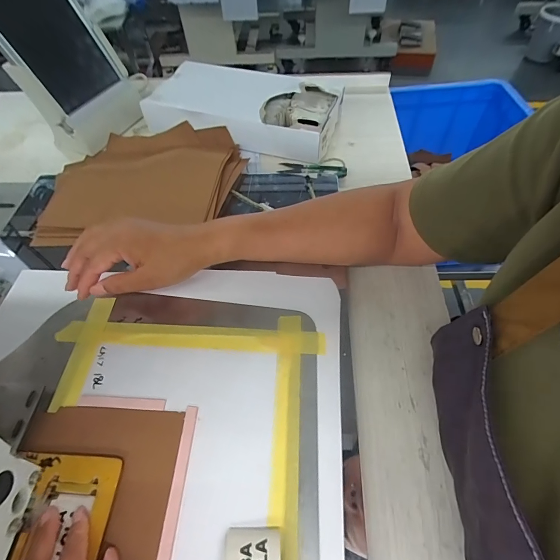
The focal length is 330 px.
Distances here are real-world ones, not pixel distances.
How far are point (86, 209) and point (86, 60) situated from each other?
26.8 centimetres

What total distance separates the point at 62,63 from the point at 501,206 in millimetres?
647

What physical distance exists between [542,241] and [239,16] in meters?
2.527

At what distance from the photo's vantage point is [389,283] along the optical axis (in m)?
0.394

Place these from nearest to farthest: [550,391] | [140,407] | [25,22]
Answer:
[550,391], [140,407], [25,22]

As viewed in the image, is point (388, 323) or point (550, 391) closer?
point (550, 391)

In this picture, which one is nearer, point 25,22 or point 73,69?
point 25,22

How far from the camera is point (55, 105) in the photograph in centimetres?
51.2

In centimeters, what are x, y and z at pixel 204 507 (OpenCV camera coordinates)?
(-6.0, 17.9, 26.3)

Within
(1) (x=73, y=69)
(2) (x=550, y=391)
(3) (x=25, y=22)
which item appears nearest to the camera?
(2) (x=550, y=391)

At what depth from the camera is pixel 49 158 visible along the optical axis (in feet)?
1.857

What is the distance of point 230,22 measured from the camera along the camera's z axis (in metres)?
2.132

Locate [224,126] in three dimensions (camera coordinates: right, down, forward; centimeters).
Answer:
(-8.7, -24.1, 52.4)

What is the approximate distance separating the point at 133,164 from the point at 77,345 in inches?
12.14

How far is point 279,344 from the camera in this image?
1.120 feet

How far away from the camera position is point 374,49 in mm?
2274

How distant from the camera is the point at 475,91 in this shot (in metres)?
0.734

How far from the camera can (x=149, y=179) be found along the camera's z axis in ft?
1.673

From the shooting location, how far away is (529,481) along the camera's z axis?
0.607ft

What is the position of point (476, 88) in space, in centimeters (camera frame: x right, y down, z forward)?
(43.1, -41.9, 73.2)

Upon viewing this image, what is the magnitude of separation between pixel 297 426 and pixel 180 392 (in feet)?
0.381

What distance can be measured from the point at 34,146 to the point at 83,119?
4.98 inches
